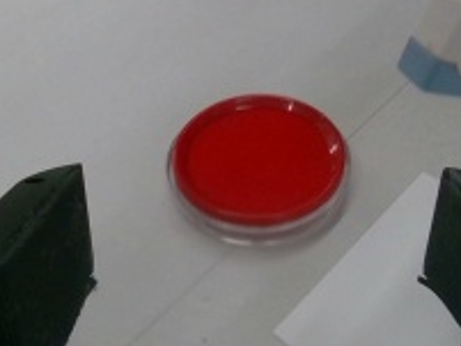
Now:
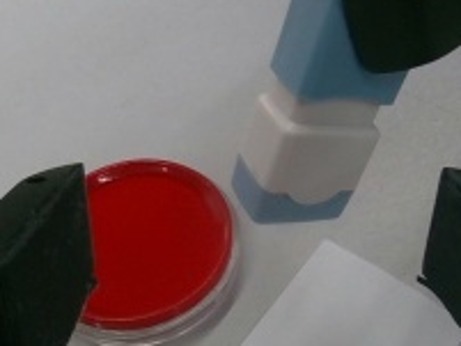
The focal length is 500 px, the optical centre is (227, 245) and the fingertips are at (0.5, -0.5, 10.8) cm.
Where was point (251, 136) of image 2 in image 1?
[427, 16]
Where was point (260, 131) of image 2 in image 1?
[438, 9]
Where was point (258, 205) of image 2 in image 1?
[428, 75]
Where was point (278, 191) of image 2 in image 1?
[450, 59]
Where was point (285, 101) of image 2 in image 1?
out of view
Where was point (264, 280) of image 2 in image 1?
[370, 200]
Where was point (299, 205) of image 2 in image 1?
out of view
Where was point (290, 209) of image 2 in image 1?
[454, 81]
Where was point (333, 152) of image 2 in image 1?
out of view
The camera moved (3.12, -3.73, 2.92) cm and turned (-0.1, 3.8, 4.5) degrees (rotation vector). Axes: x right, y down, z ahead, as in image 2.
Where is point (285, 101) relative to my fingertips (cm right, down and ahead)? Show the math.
Same point in image 1: out of view, so can't triangulate
Depth by eye ~ 9.4 cm
Right of the camera = (x - centre x) * depth / focal length = (285 - 227) * 9.4 / 500 = 1.1 cm
Down from the camera = (y - centre y) * depth / focal length = (101 - 245) * 9.4 / 500 = -2.7 cm
Offset = (right, down, depth) - fingertips = (1.1, -2.7, 9.4) - (0.5, -0.5, 10.8) = (0.6, -2.2, -1.4) cm
Between the fingers? no
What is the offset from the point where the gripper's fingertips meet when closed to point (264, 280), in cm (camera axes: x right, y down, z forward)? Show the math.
Same point in image 1: (370, 200)
Lens distortion: small
Without the rotation = (370, 200) rotated by (0.1, -3.8, -4.5) degrees = (331, 190)
Parallax in y = 190 - 280 = -90 px
Pixels from centre = 190 - 245 = -55 px
Depth = (focal length * move down - pixels from centre * move ahead) / parallax = (500 * (-3.73) - (-55) * 2.92) / (-90) = (-1865 - (-160.6)) / (-90) = -1704.4 / (-90) = 18.9 cm
Right of the camera = (x - centre x) * depth / focal length = (264 - 227) * 18.9 / 500 = 1.4 cm
Down from the camera = (y - centre y) * depth / focal length = (280 - 245) * 18.9 / 500 = 1.3 cm
Offset = (right, down, depth) - fingertips = (1.4, 1.3, 18.9) - (0.5, -0.5, 10.8) = (0.9, 1.8, 8.1) cm
Between the fingers? no
